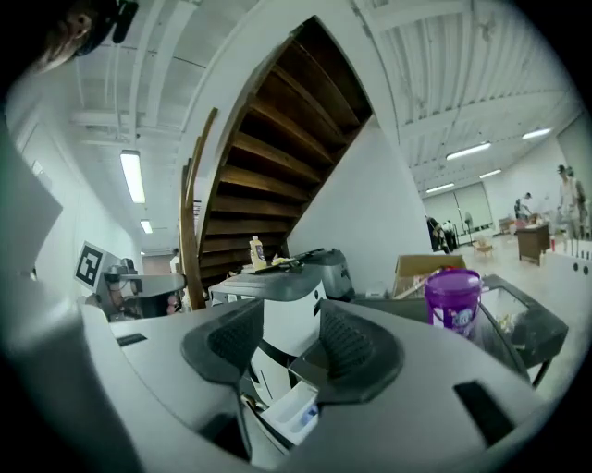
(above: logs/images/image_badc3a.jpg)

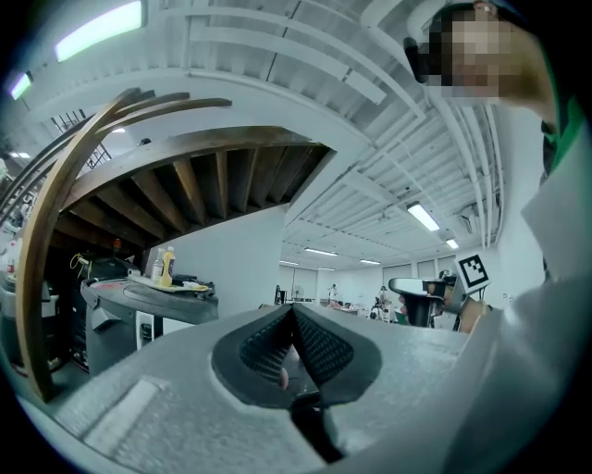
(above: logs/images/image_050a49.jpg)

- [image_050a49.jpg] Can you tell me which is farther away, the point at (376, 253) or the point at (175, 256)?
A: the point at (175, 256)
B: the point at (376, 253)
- B
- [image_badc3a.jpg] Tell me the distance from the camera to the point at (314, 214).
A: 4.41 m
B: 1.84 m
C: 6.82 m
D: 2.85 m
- B
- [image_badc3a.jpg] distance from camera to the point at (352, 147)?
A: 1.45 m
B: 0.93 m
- A
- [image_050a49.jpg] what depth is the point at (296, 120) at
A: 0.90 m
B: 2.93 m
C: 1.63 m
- A
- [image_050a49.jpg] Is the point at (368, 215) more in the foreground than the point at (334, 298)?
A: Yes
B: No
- A
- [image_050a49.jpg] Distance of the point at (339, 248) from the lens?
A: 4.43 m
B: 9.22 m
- A
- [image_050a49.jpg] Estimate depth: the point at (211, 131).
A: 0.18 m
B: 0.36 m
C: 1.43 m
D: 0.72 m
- D
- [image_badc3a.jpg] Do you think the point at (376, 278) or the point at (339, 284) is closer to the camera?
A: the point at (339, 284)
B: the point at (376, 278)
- A
